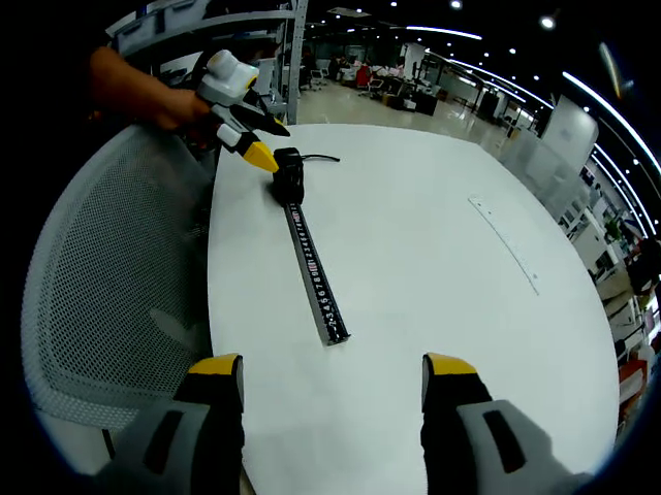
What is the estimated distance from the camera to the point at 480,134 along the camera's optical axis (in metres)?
3.476

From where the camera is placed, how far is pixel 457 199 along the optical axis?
460 mm

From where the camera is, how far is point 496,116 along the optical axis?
370.3cm

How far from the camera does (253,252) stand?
29.7 cm

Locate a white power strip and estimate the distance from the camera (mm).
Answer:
[506,239], 402 mm

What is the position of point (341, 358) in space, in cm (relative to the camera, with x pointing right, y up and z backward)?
(0.8, -11.6, -22.5)

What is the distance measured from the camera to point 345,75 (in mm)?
3966

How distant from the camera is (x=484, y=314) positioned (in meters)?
0.277

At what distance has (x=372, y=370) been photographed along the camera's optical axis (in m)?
0.220

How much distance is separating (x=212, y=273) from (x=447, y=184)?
0.564 meters

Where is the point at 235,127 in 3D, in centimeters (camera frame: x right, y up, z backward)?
(-13.0, 16.9, -23.3)

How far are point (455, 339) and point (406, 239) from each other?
18.0 cm

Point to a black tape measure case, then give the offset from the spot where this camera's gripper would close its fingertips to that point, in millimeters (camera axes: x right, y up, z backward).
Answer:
(287, 175), offset (-77, 187, -199)

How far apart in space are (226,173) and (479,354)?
57.1 centimetres

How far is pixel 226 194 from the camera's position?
369 mm

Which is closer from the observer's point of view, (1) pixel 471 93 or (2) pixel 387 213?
(2) pixel 387 213

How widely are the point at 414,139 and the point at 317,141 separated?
0.377 m

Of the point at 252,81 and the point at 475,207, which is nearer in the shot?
the point at 252,81

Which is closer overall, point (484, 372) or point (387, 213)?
point (484, 372)
